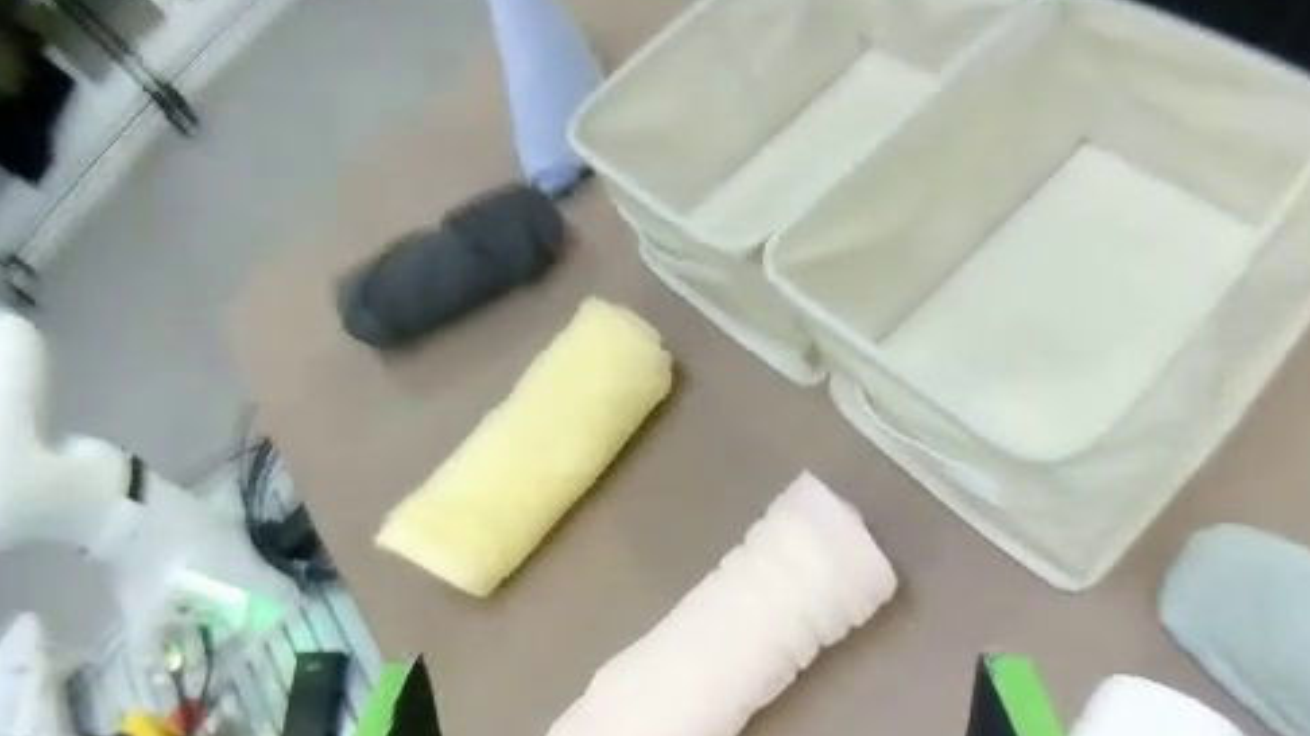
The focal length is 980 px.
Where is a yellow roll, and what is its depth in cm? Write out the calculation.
Location: (578, 405)
Edge pixels: (427, 570), (649, 327)
Span in pixels = √((649 - 427)² + (570 - 327)²) = 329 px
Real span ≈ 21.9 cm
Depth = focal length × real span / span in pixels = 980 × 21.9 / 329 = 65.2 cm
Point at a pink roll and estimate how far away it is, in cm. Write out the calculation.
Location: (656, 718)
Edge pixels: (673, 609), (764, 704)
Span in pixels = √((764 - 673)² + (704 - 609)²) = 132 px
Real span ≈ 7.1 cm
Depth = focal length × real span / span in pixels = 980 × 7.1 / 132 = 52.7 cm
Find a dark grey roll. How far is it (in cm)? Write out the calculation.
Location: (500, 243)
Edge pixels: (431, 229), (471, 308)
Span in pixels = √((471 - 431)² + (308 - 229)²) = 89 px
Real span ≈ 7.5 cm
Depth = focal length × real span / span in pixels = 980 × 7.5 / 89 = 82.6 cm
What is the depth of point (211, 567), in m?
0.93
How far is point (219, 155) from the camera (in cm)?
331.0
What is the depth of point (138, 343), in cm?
289.7
